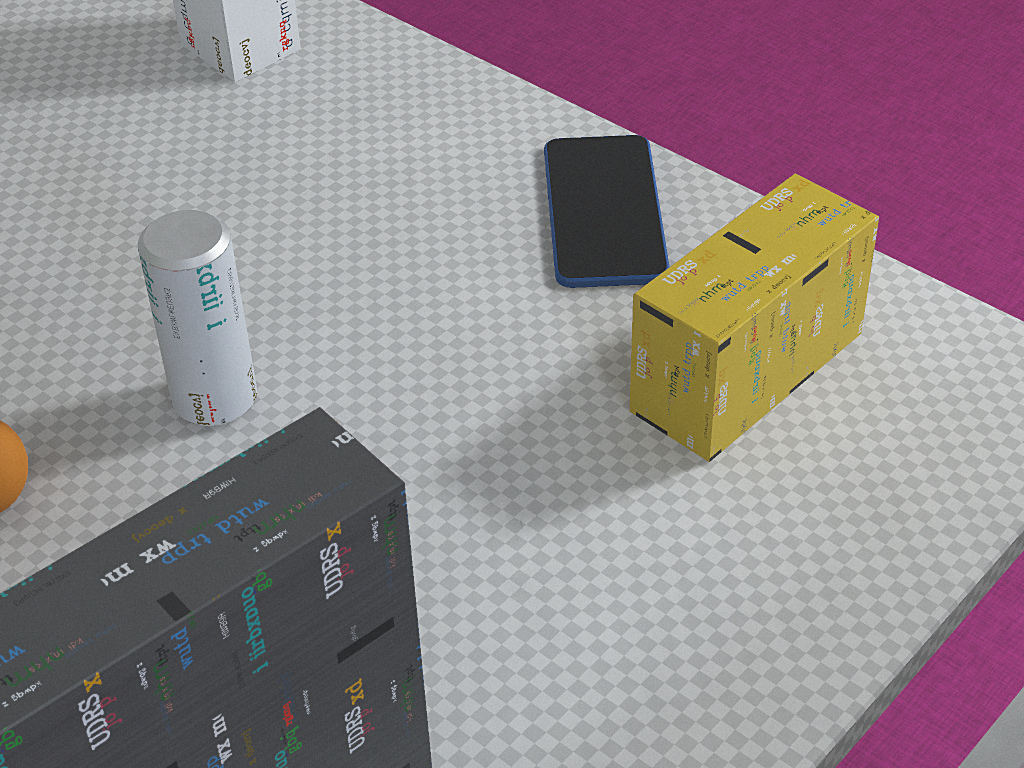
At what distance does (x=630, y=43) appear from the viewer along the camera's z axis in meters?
3.071

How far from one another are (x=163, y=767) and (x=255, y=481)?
114mm

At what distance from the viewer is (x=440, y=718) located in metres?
0.950

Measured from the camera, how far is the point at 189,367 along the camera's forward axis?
1.069 m

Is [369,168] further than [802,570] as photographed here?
Yes

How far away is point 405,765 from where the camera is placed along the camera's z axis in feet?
2.644

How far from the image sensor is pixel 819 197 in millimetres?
1100

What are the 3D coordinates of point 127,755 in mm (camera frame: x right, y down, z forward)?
(-142, 137, 664)

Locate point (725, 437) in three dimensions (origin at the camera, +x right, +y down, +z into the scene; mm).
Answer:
(128, 32, 1076)

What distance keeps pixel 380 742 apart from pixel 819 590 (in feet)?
1.061

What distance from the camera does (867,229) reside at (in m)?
1.083

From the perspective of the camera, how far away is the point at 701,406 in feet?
3.451

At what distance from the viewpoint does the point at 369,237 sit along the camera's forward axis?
4.054ft

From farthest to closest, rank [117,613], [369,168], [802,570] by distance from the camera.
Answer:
[369,168], [802,570], [117,613]

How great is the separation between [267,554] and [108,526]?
0.416 metres

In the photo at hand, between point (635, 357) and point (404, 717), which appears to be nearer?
point (404, 717)

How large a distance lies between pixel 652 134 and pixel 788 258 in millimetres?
1855
